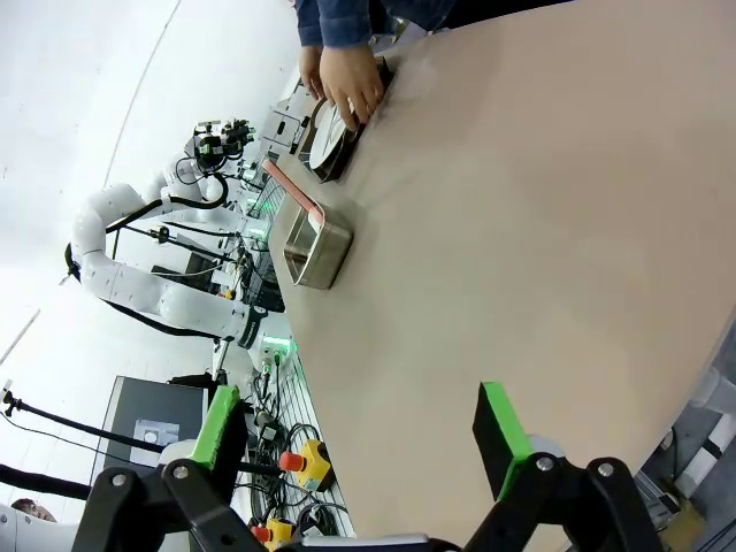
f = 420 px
Please tell me whether pixel x=618, y=78 or pixel x=163, y=51 is farther from the camera. pixel x=163, y=51
What's the front-to-back distance from pixel x=546, y=22 to pixel x=274, y=16, relative to the camera in m? A rough figure will do. Just the number. 3.67
How far off is pixel x=163, y=51 from pixel x=537, y=382 in m? A rough figure will do. Just the number. 5.00
Would you say pixel x=444, y=152 or pixel x=537, y=382 is farther from the camera? pixel x=444, y=152
What's the depth of pixel x=536, y=506 in this frame in m? A rough figure will do. Just the number. 0.08
In the actual world, pixel x=546, y=22 is how far from pixel x=444, y=152 in m? A rough figure will do. Just the number. 0.20
